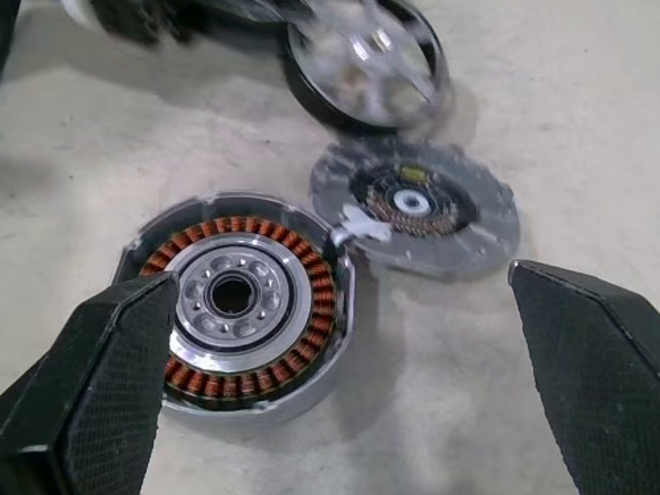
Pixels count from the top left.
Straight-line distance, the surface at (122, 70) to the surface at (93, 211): 0.10 meters.
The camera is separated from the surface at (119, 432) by 0.07 meters.
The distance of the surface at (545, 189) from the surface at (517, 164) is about 0.02 meters.
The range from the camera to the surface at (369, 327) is 0.21 meters.
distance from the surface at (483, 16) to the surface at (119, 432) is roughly 0.35 meters
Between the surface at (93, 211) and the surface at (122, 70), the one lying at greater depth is the surface at (122, 70).
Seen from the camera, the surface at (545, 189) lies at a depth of 0.26 meters.
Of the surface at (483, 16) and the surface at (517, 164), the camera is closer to the surface at (517, 164).
